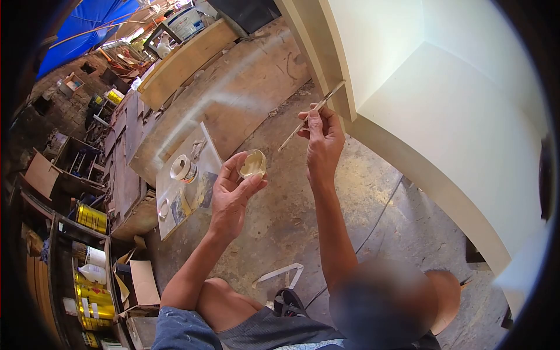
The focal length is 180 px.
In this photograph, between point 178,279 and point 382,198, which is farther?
point 382,198

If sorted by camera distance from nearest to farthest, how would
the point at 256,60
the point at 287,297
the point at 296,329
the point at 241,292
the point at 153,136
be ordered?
the point at 296,329 → the point at 287,297 → the point at 241,292 → the point at 153,136 → the point at 256,60

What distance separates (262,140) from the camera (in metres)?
1.026

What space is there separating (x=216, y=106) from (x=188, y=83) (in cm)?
25.6

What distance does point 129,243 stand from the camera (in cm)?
120.9

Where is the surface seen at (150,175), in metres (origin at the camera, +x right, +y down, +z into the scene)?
(-0.794, -0.017, 0.882)

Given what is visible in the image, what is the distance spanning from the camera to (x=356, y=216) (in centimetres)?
62.5

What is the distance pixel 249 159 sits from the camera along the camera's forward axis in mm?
335

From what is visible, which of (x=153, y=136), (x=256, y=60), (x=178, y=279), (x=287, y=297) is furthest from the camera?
(x=256, y=60)

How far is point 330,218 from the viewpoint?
0.302 meters

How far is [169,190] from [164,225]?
15.8 centimetres

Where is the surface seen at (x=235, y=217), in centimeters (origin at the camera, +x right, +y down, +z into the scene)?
(-7.5, 6.6, 29.0)

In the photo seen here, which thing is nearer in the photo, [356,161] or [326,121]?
[326,121]

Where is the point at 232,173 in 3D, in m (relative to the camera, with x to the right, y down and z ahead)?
(-0.089, -0.009, 0.329)

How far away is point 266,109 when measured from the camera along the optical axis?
1061 millimetres

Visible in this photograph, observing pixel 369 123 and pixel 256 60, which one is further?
pixel 256 60

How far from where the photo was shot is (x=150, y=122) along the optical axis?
3.858 feet

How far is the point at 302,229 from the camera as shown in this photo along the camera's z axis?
2.302 feet

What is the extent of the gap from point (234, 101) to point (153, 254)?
1316mm

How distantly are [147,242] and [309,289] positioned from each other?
1.399 m

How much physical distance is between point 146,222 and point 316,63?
1452 mm

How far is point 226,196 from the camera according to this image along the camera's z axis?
0.285m

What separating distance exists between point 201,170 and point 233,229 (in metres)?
0.403
